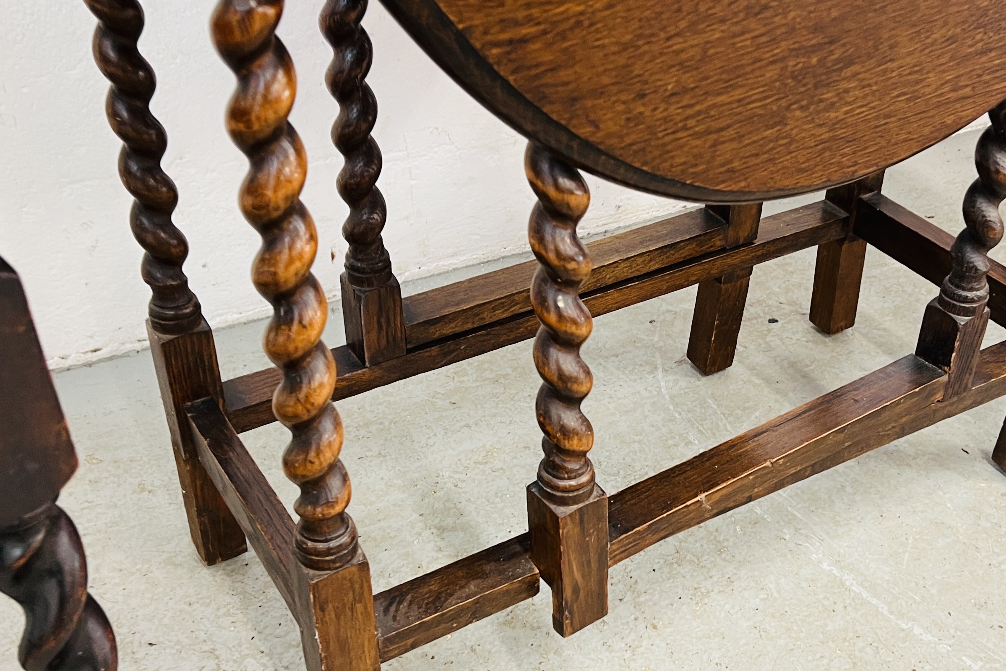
Edge to edge, how wide is the turned wooden leg at pixel (560, 400), in cm? Reply in plain English. Probably around 4.4 cm.
depth from camera for the turned wooden leg at pixel (560, 400)
Report lengths in cm. Reply in plain English. 110.8 cm from the camera.
Range to the wooden stretcher rail at pixel (718, 480), in cm? Reply in plain English. 123.0 cm.
